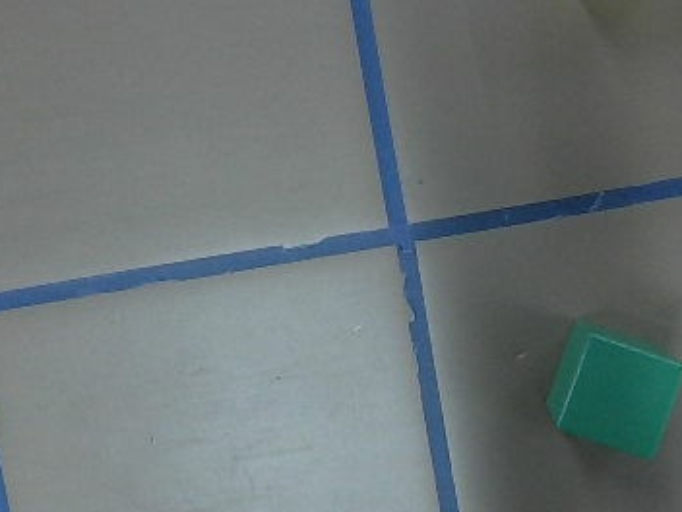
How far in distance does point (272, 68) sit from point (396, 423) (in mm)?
199

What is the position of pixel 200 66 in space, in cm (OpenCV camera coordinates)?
(-7.3, -9.9, 48.0)

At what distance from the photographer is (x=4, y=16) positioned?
0.489 meters

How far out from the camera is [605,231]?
18.21 inches

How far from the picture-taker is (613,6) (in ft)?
1.489

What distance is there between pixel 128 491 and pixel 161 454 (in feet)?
0.091

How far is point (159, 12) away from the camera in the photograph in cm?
48.0

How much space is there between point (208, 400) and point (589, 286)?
21.3cm

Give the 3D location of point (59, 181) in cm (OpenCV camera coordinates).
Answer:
(-14.8, -3.9, 49.2)

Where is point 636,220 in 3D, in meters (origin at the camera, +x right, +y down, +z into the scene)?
(0.155, -0.019, 0.460)

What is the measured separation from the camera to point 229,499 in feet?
1.625

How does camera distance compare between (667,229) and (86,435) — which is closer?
(667,229)

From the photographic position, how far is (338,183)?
0.476 metres

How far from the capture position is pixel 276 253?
48.2cm

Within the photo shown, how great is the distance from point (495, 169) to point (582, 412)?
0.437 ft

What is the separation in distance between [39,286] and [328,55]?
197mm

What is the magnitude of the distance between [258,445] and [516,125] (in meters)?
0.220

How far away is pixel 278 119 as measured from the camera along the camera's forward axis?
1.565 ft

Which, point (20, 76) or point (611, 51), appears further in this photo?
point (20, 76)

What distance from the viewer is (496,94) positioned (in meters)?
0.464
